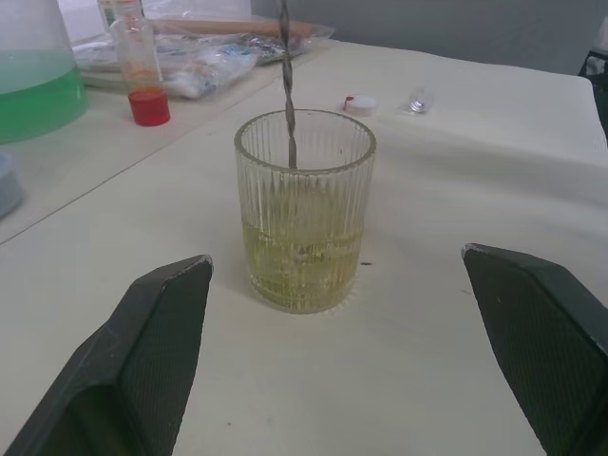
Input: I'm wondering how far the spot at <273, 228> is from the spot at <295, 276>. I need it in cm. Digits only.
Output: 3.3
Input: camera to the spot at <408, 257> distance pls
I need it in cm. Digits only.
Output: 23.9
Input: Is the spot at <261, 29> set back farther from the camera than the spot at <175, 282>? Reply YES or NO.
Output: YES
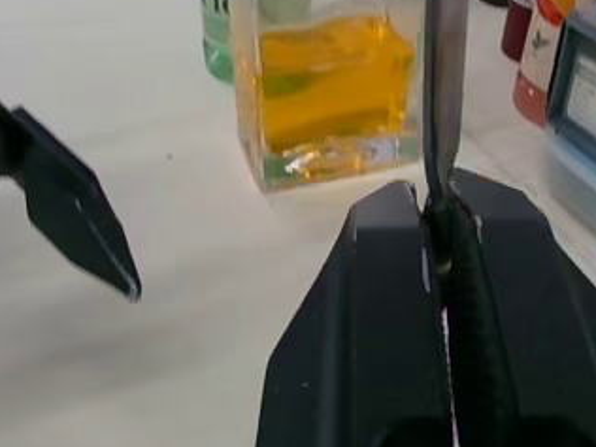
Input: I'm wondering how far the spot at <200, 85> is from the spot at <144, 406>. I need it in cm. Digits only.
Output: 22.5
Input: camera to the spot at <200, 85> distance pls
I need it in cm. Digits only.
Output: 45.6
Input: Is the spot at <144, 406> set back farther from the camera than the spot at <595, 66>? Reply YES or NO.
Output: NO
